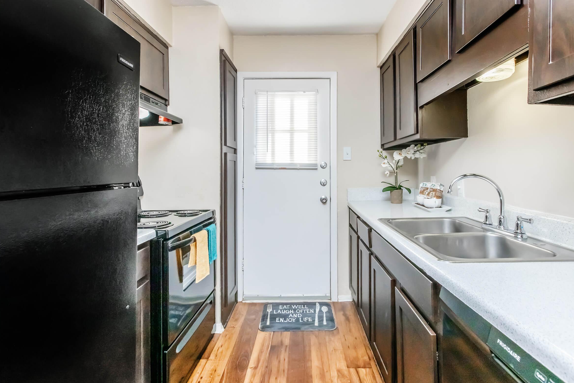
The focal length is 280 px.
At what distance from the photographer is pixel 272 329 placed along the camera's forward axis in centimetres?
207

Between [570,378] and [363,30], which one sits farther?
[363,30]

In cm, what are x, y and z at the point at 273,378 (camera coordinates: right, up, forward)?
(-7, -106, 157)

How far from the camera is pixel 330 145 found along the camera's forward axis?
98.2 inches

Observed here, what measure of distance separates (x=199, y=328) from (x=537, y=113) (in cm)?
210

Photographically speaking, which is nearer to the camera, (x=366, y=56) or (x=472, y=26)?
(x=472, y=26)

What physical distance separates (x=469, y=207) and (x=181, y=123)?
2021 millimetres

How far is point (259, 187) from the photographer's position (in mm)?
2506

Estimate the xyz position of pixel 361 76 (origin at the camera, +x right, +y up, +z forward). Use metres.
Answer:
(0.67, 1.03, 2.50)

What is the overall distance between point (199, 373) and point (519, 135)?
83.7 inches

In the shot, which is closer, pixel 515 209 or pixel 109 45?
pixel 109 45

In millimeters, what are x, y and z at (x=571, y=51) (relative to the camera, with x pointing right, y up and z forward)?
(662, 325, 648)

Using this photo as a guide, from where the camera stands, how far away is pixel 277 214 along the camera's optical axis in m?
2.52

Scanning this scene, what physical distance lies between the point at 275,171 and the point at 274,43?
1.14 m

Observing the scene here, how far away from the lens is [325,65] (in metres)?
2.49

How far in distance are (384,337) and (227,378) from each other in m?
0.91

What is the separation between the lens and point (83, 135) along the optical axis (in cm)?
58

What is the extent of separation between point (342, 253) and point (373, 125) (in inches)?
46.9

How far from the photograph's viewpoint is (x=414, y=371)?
40.0 inches

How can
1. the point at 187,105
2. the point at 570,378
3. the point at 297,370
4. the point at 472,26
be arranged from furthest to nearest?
the point at 187,105, the point at 297,370, the point at 472,26, the point at 570,378

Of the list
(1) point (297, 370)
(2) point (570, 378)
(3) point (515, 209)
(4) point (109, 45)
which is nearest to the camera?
(2) point (570, 378)

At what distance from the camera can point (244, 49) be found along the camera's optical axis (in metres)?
2.49

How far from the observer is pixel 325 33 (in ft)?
8.02
